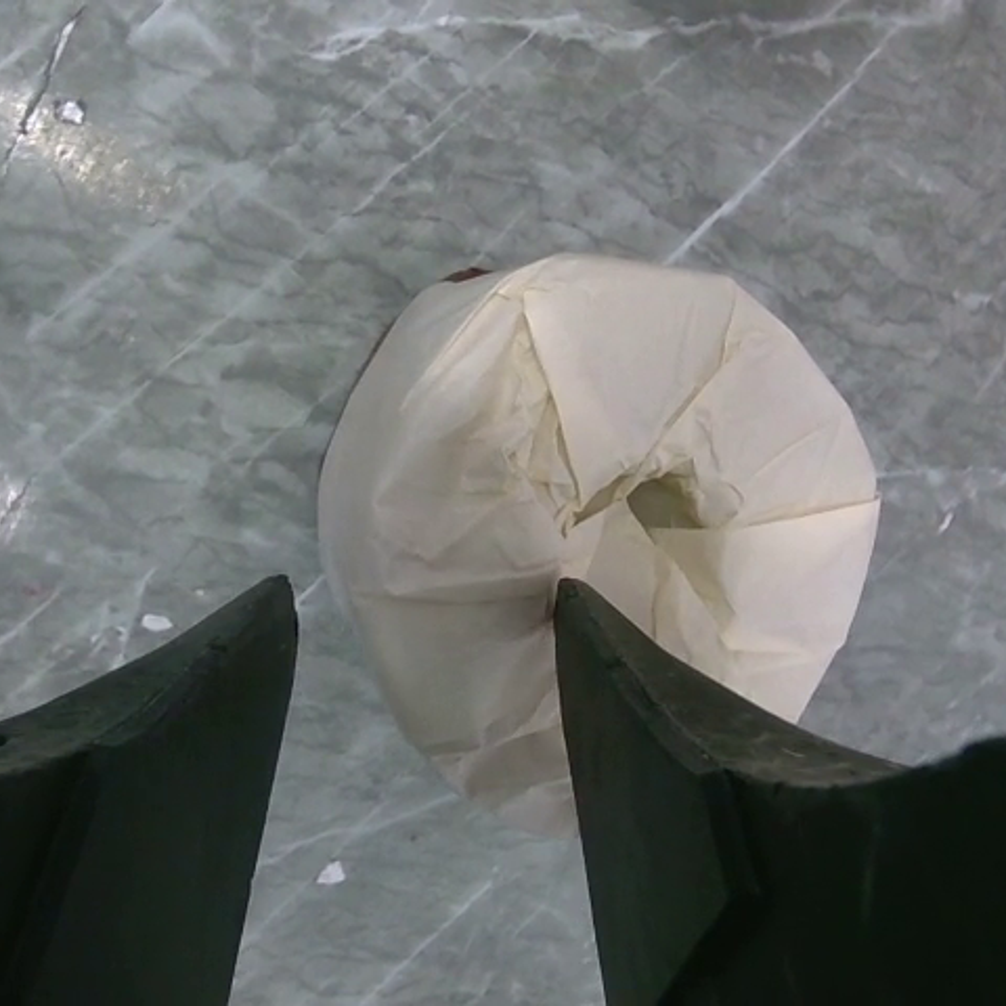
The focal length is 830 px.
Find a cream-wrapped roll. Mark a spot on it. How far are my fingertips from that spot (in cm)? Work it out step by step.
Where the fingertips would meet: at (422, 600), depth ≈ 14.9 cm
Cream-wrapped roll: at (610, 424), depth ≈ 14.8 cm
Ahead = object depth − fingertip depth = 14.8 − 14.9 = -0.1 cm
Right of the fingertips ≈ 3.4 cm
Down from the fingertips ≈ -3.2 cm
Total distance = √(ahead² + right² + down²) = √((-0.1)² + 3.4² + (-3.2)²) = 4.7 cm
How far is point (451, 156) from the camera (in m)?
0.24
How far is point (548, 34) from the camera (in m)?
0.24
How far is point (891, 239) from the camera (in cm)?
28.7
